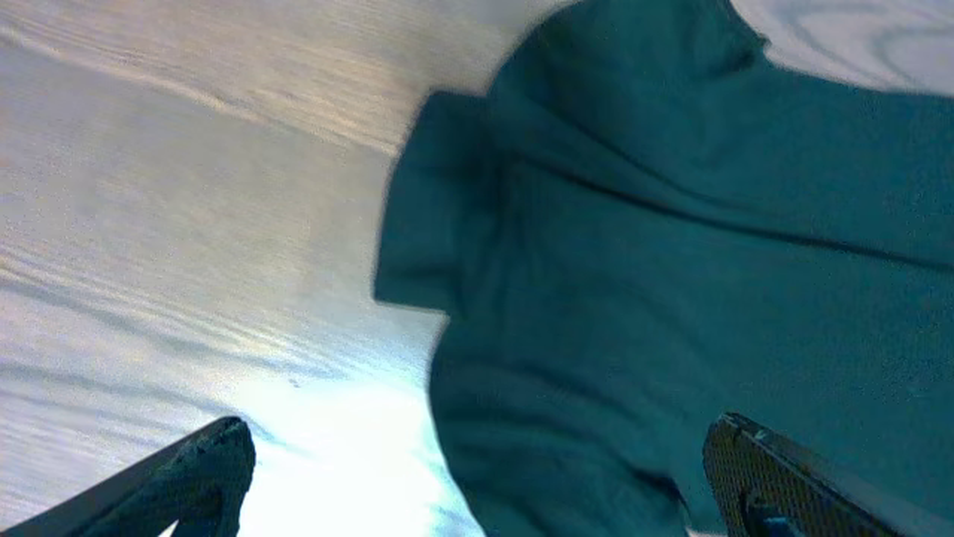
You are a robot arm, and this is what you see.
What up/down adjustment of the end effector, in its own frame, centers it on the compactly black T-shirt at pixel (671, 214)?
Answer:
Down by 7.0 cm.
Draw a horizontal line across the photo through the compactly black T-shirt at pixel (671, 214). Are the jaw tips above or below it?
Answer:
Below.
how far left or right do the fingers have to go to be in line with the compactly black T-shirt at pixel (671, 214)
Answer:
Right by 16.6 cm.
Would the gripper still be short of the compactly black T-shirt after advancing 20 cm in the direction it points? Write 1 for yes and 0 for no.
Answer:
1
